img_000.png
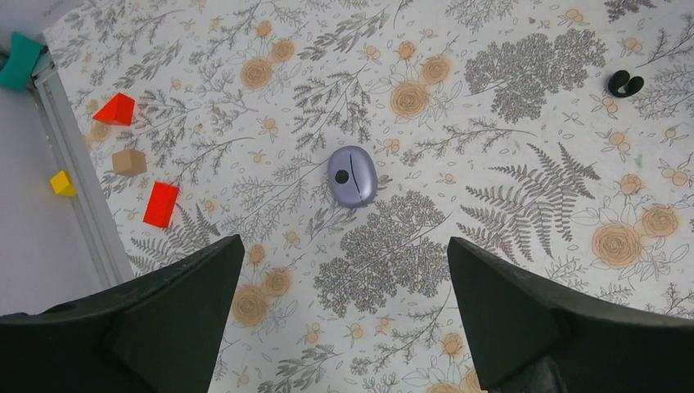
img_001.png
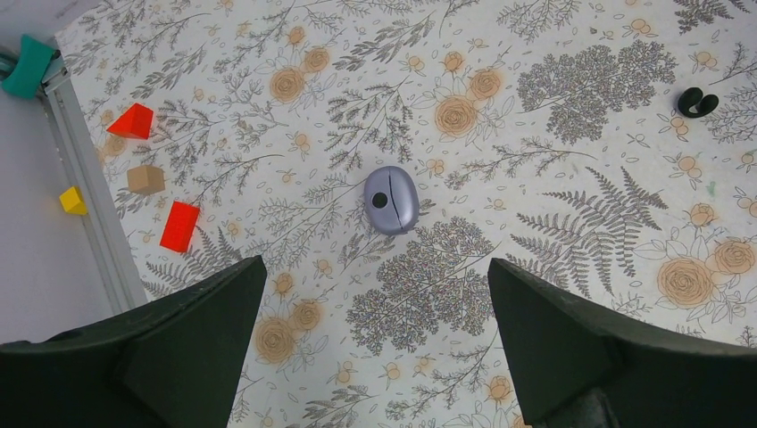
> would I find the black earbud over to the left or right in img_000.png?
Right
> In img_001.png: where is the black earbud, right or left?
Right
